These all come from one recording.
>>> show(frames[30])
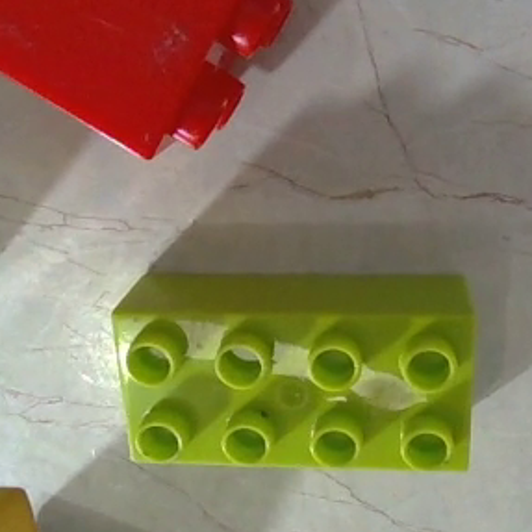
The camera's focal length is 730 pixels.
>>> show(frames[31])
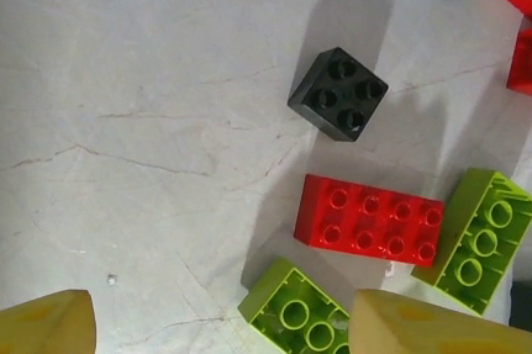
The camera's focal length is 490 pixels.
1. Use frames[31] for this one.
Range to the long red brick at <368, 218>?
8.6 inches
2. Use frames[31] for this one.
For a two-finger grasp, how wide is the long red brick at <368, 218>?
1.2 inches
